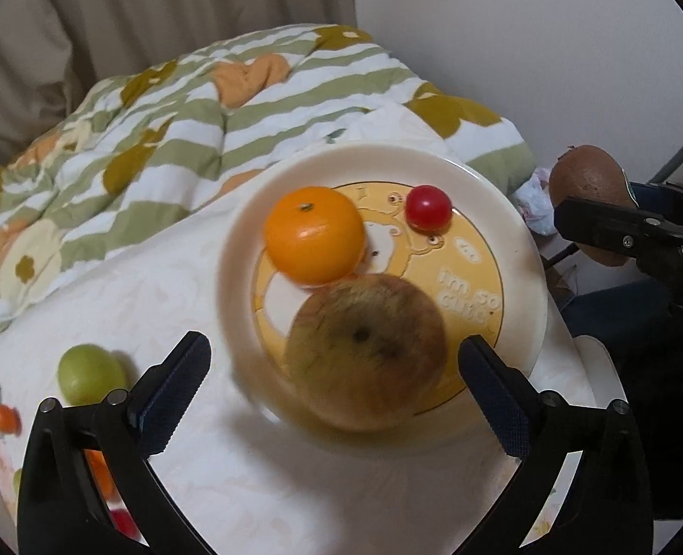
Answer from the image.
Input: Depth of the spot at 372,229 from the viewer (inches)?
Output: Somewhere near 7.7 in.
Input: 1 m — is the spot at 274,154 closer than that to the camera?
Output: yep
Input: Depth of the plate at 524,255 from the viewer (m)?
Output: That's 0.159 m.
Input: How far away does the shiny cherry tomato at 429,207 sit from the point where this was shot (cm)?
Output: Its depth is about 17.4 cm.
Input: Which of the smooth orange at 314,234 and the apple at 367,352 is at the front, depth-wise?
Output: The apple is the nearer one.
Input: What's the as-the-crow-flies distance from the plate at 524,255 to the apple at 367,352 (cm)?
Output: Approximately 12.7 cm.
